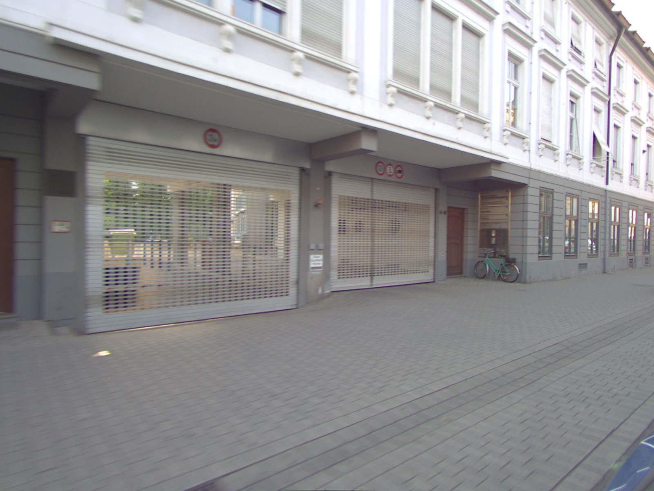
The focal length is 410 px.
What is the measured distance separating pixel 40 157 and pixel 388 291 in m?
7.97

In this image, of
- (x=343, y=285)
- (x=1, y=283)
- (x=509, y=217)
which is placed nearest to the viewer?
(x=1, y=283)

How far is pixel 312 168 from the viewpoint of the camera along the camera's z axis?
1009 centimetres

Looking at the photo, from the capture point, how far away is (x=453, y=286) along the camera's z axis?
12053 millimetres

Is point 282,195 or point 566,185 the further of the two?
point 566,185

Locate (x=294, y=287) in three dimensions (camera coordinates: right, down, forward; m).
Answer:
(-0.79, 0.97, 9.94)

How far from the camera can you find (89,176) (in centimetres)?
711

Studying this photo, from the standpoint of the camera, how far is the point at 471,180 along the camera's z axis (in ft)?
49.1

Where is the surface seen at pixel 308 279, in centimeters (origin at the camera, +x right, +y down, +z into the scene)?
(-45, 82, 1010)

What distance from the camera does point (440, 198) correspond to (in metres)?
13.5

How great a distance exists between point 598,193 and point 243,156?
1646 centimetres

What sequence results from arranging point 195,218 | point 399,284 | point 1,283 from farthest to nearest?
point 399,284 → point 195,218 → point 1,283

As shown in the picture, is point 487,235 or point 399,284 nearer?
point 399,284

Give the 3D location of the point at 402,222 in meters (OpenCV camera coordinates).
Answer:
(2.31, -0.68, 12.41)

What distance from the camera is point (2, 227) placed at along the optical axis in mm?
6583

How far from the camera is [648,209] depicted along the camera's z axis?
2323 cm

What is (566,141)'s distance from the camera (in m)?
15.5

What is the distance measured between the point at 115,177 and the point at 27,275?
2094mm

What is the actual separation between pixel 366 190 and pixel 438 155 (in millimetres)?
2329

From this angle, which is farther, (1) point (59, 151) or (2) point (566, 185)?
(2) point (566, 185)

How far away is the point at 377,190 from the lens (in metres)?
11.7

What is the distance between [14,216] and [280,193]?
5.02 m

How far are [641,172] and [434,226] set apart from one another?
16.6 metres
